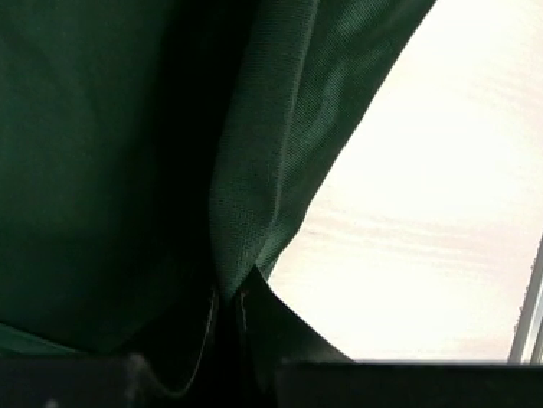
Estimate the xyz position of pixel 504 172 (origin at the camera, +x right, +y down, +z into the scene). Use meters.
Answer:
(0.105, -0.014, 0.260)

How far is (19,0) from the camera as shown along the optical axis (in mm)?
130

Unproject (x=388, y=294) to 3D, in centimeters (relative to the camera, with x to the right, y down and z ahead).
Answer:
(4.7, 3.6, 23.2)

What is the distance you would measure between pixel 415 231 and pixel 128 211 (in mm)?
124

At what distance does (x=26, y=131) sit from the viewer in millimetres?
138

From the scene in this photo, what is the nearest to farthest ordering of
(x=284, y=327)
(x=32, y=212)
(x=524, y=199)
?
(x=284, y=327)
(x=32, y=212)
(x=524, y=199)

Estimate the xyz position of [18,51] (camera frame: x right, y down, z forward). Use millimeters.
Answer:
(-61, -37, 132)

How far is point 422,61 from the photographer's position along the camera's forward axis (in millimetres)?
215

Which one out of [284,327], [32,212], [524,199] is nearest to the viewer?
[284,327]

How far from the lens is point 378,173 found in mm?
214

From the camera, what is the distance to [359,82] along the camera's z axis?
0.636 ft

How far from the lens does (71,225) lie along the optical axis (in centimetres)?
14.9

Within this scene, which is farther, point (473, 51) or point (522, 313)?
point (522, 313)

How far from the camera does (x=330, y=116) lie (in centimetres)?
18.7

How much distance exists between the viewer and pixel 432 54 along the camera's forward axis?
218 millimetres

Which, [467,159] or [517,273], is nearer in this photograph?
[467,159]

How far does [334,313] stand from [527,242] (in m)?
0.124

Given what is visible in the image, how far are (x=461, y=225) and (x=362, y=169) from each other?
2.67 inches

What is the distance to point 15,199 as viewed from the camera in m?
0.139

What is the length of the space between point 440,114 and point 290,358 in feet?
0.554

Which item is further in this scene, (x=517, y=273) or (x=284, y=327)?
(x=517, y=273)

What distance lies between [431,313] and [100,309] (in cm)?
15.0
